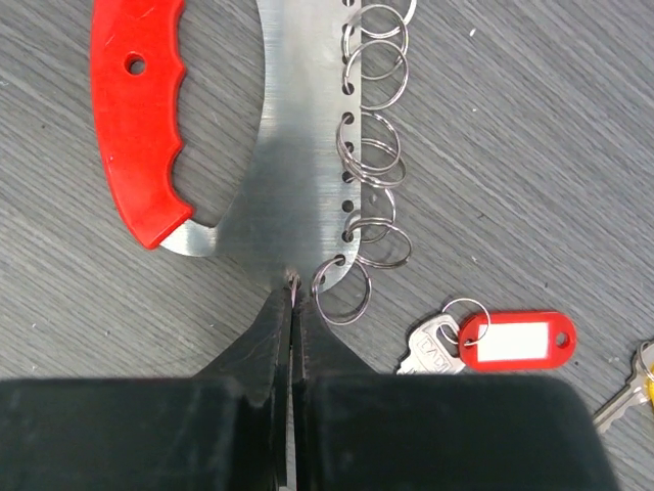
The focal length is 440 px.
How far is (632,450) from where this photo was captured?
0.606ft

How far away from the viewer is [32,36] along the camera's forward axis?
5.42 inches

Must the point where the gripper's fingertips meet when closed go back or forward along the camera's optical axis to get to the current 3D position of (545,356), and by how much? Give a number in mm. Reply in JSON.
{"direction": "forward", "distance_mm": 24}

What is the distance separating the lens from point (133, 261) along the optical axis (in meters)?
0.146

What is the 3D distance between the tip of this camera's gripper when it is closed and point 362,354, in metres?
0.035

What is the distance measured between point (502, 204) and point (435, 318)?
0.164 feet

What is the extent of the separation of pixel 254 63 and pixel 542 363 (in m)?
0.153

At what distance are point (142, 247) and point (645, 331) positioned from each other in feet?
0.646

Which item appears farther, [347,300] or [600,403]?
[600,403]

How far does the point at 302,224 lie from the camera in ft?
0.509

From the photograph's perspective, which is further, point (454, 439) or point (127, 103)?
point (127, 103)

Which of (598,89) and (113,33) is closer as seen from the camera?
(113,33)

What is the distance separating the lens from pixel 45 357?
143mm

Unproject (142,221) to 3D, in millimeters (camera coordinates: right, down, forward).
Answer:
(-60, -8, 140)

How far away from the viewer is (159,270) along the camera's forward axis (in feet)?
0.486

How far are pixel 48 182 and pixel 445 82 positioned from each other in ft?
0.466

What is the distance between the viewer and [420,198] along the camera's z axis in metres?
0.164

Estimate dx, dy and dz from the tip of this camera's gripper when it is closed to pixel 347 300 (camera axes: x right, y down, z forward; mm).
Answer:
(19, 0, 12)

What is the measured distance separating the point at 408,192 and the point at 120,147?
0.100 m

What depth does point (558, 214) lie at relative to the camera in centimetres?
17.4

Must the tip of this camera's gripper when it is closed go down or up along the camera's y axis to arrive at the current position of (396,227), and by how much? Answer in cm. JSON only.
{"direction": "up", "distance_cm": 2.6}

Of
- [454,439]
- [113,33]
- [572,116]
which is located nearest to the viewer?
[454,439]

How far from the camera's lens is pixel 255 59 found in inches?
5.95

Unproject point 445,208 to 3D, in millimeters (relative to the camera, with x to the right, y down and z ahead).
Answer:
(43, -14, 166)

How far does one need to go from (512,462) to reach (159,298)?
137 millimetres

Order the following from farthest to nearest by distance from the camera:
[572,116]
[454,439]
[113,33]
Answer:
1. [572,116]
2. [113,33]
3. [454,439]

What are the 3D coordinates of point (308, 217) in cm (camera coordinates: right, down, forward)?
(-0.7, -1.0, 15.5)
